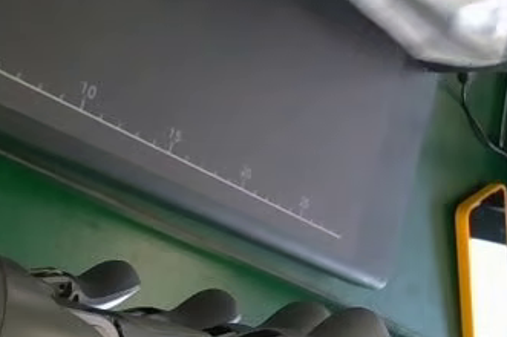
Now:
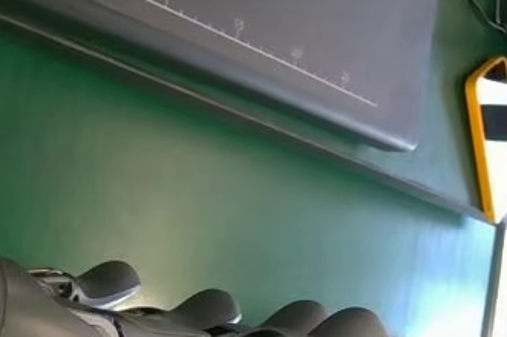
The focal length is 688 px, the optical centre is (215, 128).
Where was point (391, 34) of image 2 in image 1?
[367, 156]
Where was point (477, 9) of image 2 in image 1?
[477, 129]
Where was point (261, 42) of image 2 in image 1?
[200, 157]
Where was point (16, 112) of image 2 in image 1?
out of view
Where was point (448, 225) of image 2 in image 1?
out of view
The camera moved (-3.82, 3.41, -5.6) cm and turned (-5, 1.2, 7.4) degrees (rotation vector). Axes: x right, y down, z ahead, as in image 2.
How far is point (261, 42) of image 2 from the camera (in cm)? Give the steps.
In image 1: (200, 157)
Lens distortion: small
Without the rotation = (200, 157) rotated by (5, -1.2, -7.4) degrees = (186, 100)
Parallax in x = 186 − 261 = -75 px
Pixels from centre = 186 − 215 = -29 px
Depth = (focal length × move right − pixels from centre × move ahead) / parallax = (688 × (-3.82) − (-29) × (-5.6)) / (-75) = (-2628.16 − 162.4) / (-75) = -2790.56 / (-75) = 37.2 cm
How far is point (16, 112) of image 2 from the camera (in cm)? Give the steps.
In image 1: out of view, so can't triangulate
Estimated depth ≈ 33.7 cm
